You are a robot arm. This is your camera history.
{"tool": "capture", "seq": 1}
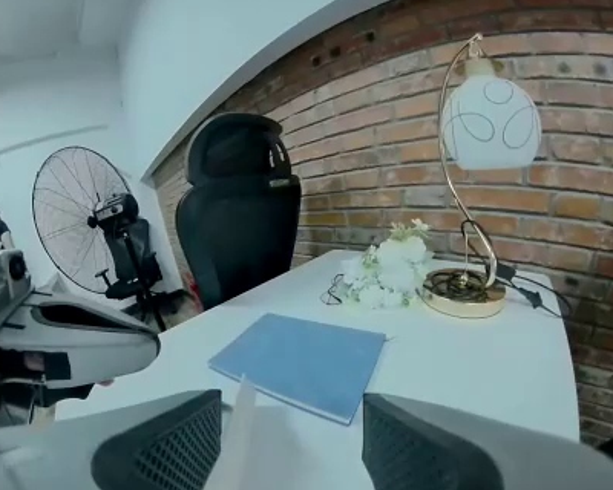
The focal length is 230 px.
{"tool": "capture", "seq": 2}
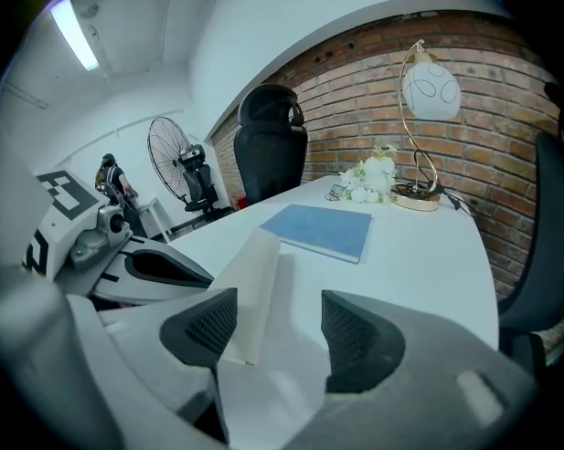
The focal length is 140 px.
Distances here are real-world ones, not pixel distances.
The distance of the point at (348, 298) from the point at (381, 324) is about 3 cm.
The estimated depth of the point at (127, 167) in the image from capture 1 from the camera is 215 cm.
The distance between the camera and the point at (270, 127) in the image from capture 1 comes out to 58 cm.
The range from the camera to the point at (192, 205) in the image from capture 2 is 207 cm.
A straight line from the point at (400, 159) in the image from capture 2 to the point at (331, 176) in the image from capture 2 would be 34 cm long.
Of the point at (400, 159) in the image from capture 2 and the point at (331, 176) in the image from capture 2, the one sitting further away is the point at (331, 176) in the image from capture 2.
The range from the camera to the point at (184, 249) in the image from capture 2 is 30 cm.
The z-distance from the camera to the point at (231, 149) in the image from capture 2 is 160 cm.
